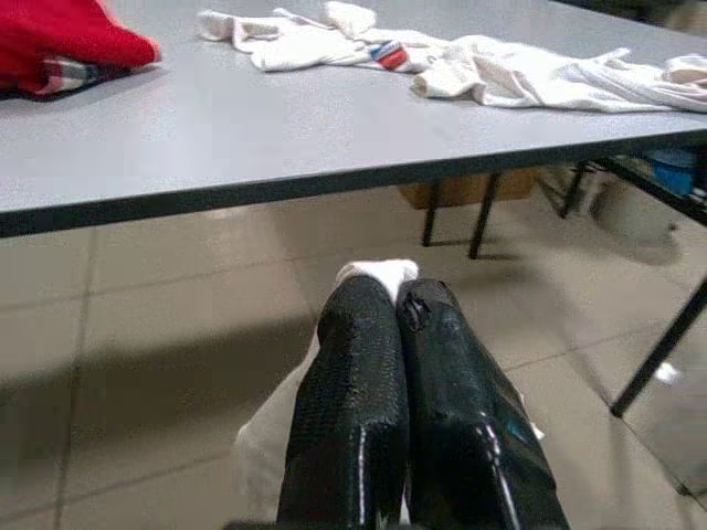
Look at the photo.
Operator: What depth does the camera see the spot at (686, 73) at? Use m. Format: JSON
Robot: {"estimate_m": 0.466}
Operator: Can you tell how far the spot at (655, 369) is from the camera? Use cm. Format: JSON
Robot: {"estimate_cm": 89.3}
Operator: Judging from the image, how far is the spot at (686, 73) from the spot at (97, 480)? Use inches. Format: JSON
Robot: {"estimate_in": 43.1}
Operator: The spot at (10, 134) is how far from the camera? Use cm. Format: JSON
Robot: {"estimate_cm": 33.4}
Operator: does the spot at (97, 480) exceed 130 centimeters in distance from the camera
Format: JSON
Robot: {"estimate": false}
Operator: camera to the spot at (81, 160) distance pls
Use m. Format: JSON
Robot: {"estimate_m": 0.313}
